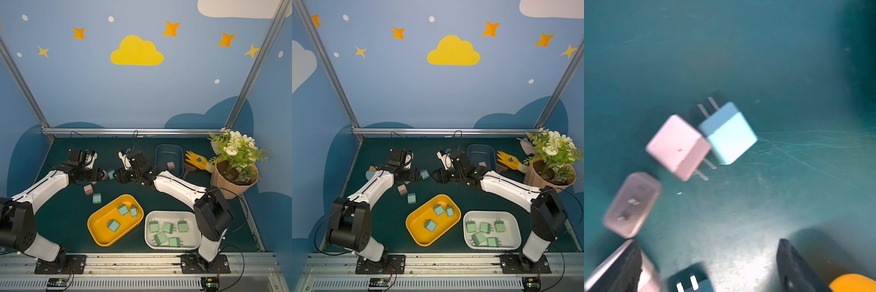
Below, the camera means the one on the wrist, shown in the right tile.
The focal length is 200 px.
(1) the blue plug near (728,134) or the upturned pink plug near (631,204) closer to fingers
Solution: The upturned pink plug.
